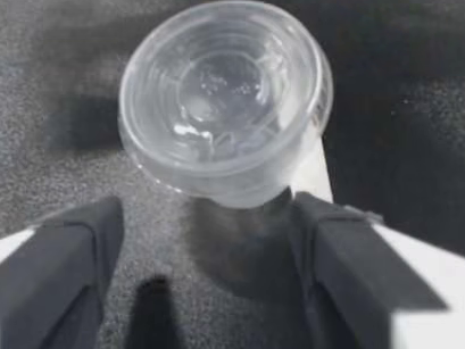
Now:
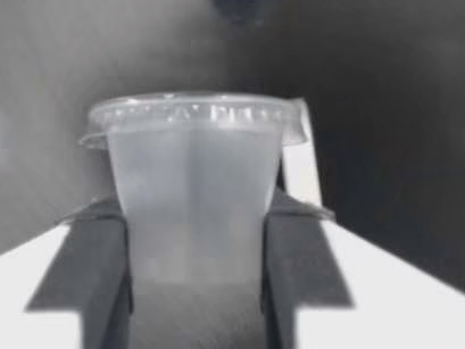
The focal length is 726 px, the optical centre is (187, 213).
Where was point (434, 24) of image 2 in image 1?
out of view
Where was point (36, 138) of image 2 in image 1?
[4, 92]
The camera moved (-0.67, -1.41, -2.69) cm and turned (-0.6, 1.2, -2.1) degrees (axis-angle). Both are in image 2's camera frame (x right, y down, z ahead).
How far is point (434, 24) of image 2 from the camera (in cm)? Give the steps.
Same point in image 1: out of view, so can't triangulate
Depth ~ 21.3 cm
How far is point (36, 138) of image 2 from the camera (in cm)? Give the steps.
Same point in image 1: (4, 92)
Lens distortion: small
Without the rotation = (4, 92) rotated by (0.6, -1.2, 2.1) degrees = (-8, 77)
Shift in y = 77 - 138 = -61 px
Pixels from centre = 77 - 213 = -136 px
Depth = (focal length * move down - pixels from centre * move ahead) / shift = (726 * (-1.41) - (-136) * (-2.69)) / (-61) = (-1023.66 - 365.84) / (-61) = -1389.5 / (-61) = 22.8 cm
